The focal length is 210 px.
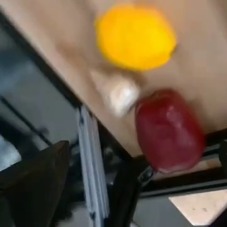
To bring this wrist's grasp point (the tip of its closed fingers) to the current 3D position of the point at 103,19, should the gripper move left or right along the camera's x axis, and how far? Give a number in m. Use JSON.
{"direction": "left", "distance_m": 0.027}

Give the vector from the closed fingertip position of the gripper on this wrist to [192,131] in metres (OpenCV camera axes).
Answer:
(0.060, -0.001, 0.090)

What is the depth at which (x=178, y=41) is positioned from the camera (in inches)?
7.48

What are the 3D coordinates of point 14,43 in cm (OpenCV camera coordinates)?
(-12.0, -8.6, 25.8)

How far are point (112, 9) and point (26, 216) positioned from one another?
14.9 cm

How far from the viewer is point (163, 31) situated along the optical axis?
0.523ft

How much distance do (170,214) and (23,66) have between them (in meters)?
0.320

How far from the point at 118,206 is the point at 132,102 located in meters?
0.129

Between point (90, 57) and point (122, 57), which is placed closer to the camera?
point (122, 57)

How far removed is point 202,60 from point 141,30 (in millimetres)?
74

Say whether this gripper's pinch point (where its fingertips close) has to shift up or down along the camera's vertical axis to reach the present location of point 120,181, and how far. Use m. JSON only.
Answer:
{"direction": "down", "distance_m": 0.074}

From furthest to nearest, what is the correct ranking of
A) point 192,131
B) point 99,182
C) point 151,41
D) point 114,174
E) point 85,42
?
point 114,174 > point 99,182 > point 85,42 > point 192,131 > point 151,41

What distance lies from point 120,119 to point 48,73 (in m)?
0.111

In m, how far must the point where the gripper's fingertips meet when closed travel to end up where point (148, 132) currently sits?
0.106

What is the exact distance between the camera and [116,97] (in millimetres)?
210

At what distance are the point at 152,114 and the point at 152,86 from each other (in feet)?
0.135

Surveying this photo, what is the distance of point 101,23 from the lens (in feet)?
0.532

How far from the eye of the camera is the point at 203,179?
0.852 ft

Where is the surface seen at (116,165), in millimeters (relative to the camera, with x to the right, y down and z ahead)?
(6, 76, 298)

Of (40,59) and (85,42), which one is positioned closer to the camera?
(85,42)

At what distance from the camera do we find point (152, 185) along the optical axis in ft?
0.991

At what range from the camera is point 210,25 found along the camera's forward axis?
6.74 inches

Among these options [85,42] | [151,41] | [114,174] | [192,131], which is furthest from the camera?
[114,174]

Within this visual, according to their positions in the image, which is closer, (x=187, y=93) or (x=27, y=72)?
(x=187, y=93)

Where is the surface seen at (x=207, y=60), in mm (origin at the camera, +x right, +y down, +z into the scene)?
(91, -51, 189)

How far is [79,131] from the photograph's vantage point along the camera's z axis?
277mm

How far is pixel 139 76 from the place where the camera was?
0.228m
